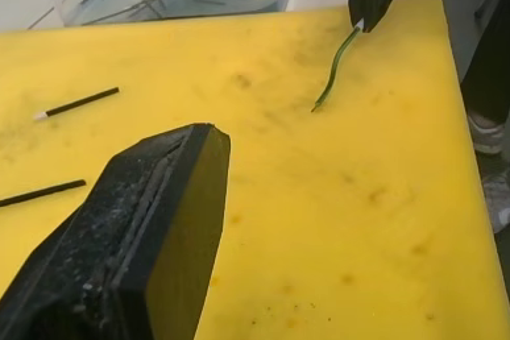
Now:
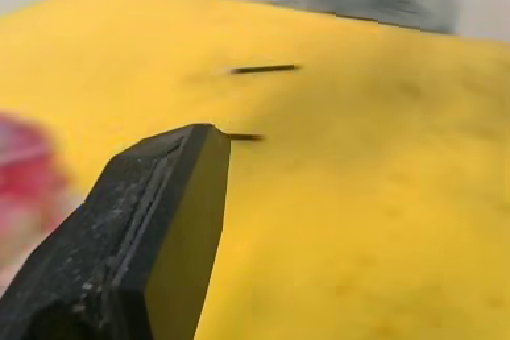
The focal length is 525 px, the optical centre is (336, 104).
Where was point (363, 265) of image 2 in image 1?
[212, 285]
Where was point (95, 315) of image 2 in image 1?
on the gripper
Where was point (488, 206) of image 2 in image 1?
[330, 182]
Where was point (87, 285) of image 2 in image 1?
on the gripper
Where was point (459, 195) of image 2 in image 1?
[301, 180]
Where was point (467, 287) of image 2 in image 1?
[318, 273]
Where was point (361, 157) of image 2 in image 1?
hidden
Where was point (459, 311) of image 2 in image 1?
[313, 301]
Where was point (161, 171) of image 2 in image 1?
on the gripper
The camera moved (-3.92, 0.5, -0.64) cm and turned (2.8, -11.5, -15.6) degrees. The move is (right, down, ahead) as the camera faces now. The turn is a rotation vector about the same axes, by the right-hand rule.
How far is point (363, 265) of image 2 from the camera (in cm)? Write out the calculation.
Match in image 1: (212, 285)
Lens distortion: small
Without the rotation = (212, 285) rotated by (-2.8, 11.5, 15.6) degrees = (271, 282)
Parallax in x = 271 - 363 = -92 px
Pixels from centre = 271 - 336 = -65 px
Depth = (focal length * move right - pixels from centre * move ahead) / parallax = (525 * (-3.92) - (-65) * (-0.64)) / (-92) = (-2058 - 41.6) / (-92) = -2099.6 / (-92) = 22.8 cm
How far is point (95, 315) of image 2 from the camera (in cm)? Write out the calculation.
Match in image 1: it moves with the camera, so can't triangulate
Estimated depth: about 5.6 cm
